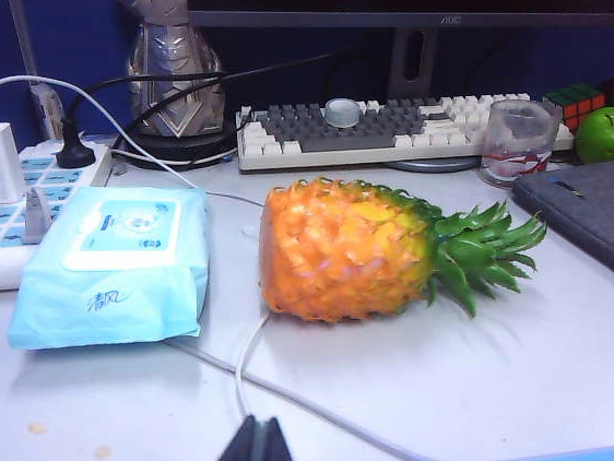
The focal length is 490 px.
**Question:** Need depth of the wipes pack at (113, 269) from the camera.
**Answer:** The camera is 33.8 cm from the wipes pack at (113, 269).

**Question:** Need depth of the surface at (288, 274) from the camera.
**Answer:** The camera is 32.3 cm from the surface at (288, 274).

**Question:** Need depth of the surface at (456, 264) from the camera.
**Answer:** The camera is 36.8 cm from the surface at (456, 264).

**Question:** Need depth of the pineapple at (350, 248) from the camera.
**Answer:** The camera is 32.0 cm from the pineapple at (350, 248).

